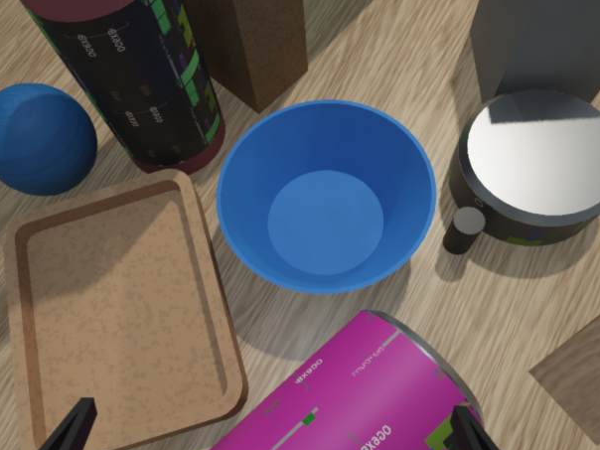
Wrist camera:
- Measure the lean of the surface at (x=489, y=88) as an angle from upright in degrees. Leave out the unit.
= 0
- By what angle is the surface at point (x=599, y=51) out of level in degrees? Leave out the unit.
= 90
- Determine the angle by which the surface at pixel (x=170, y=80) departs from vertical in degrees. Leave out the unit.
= 0
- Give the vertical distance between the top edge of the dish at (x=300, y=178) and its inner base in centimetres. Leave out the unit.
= 3.8
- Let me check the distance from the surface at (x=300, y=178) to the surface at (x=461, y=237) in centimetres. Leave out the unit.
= 10.2
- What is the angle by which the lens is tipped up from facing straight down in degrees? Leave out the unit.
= 25
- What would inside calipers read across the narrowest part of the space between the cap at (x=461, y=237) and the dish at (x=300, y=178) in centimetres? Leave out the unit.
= 1.6
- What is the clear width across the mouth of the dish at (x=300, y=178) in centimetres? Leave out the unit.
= 11.0
